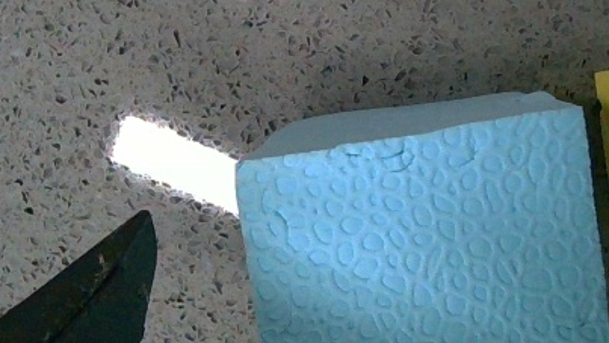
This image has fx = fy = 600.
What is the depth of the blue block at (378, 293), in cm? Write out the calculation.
True size ≈ 5.6 cm
Opposite edges: (256, 308), (602, 266)
Size in the image = √((602 − 256)² + (308 − 266)²) = 349 px
Distance from the camera = focal length × true size / size in the image = 600 × 5.6 / 349 = 9.6 cm
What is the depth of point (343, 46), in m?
0.155
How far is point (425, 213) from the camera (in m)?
0.096
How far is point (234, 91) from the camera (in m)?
0.159
